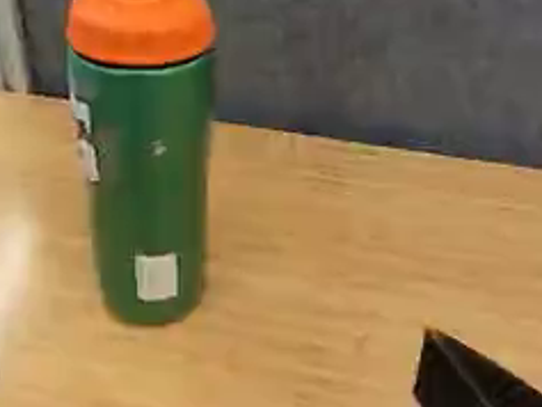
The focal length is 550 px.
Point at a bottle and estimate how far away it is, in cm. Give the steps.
Pixel: (152, 181)
Edge pixels: (78, 141), (209, 141)
Span in the image = 209 - 78 = 131 px
True span ≈ 6.6 cm
Depth = focal length × true span / span in the image = 550 × 6.6 / 131 = 27.7 cm
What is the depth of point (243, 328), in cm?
36.7
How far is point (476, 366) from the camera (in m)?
0.154
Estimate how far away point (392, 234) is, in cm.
44.3
